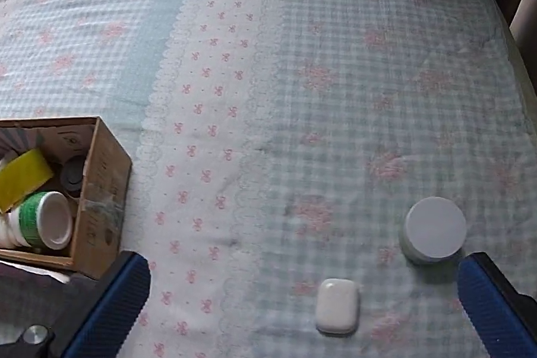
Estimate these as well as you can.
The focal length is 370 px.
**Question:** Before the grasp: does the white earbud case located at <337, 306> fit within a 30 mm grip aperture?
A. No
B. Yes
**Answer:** A

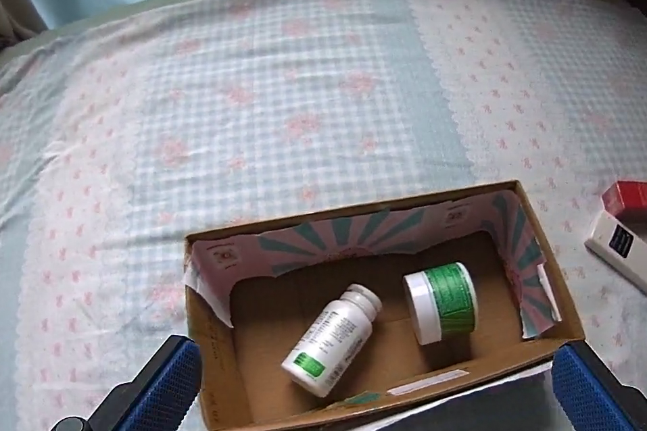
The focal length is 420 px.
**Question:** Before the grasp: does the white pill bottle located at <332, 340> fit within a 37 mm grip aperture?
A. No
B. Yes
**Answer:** A

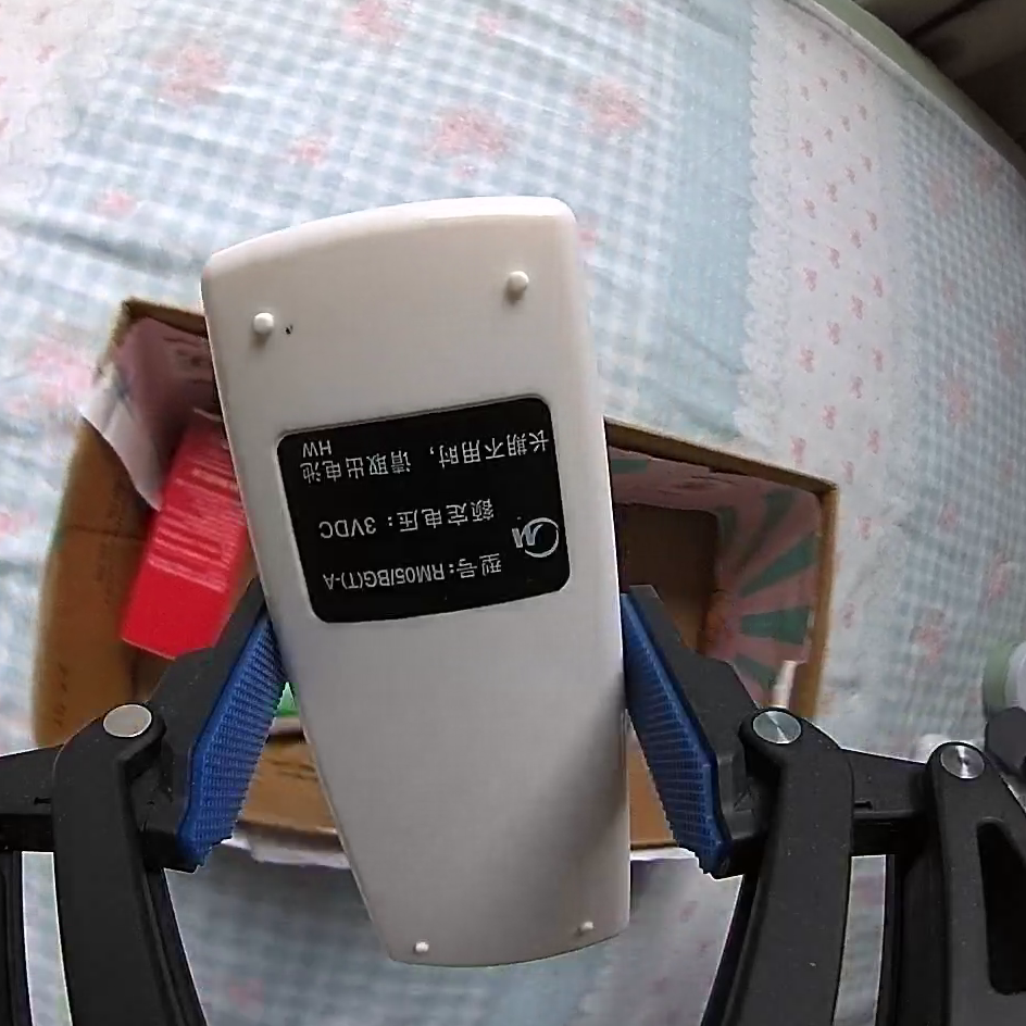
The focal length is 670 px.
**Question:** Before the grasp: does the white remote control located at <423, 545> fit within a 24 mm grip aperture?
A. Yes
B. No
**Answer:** B

